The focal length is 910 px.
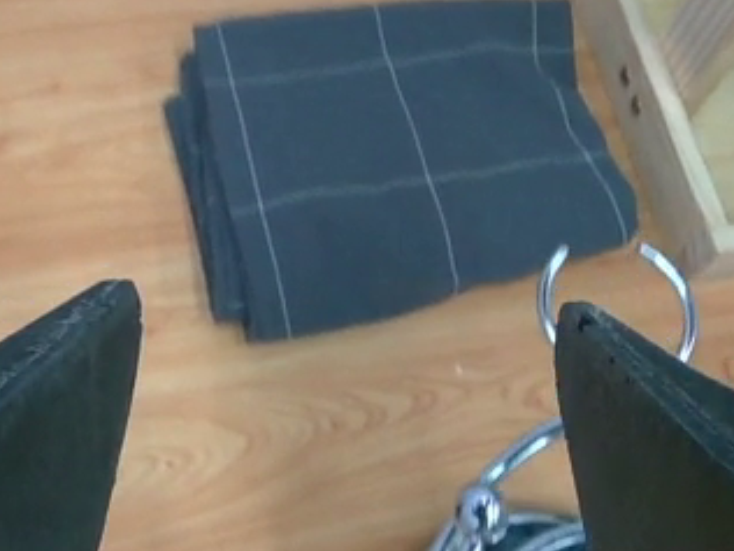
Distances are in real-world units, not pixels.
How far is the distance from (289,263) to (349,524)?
13.4 centimetres

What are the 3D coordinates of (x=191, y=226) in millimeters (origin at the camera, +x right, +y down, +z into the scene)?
(-101, -29, 518)

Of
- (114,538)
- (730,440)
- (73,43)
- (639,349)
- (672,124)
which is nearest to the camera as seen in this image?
(730,440)

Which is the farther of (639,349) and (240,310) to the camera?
(240,310)

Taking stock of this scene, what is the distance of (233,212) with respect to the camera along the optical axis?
18.81 inches

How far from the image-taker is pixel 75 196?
1.703ft

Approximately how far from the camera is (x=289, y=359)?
49.5 centimetres

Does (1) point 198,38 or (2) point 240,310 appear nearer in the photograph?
(2) point 240,310

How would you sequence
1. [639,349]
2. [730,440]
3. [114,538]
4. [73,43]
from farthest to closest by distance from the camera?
[73,43] → [114,538] → [639,349] → [730,440]

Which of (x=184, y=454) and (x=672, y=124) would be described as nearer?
(x=184, y=454)

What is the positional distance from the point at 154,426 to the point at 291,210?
132 millimetres

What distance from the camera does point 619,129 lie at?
1.841ft

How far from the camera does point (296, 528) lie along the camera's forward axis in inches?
18.19

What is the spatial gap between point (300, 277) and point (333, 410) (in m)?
0.072

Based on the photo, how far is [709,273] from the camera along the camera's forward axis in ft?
1.693

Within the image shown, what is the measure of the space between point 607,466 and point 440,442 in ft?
1.203

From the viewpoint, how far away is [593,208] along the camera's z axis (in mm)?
503

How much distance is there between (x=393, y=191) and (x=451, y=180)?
0.034m

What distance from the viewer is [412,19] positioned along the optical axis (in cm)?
54.6

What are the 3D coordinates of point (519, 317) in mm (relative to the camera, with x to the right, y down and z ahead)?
(85, 23, 515)

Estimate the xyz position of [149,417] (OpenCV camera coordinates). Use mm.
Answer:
(-113, 73, 476)

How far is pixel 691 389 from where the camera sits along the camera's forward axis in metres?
0.106

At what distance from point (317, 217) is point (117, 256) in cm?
11.8
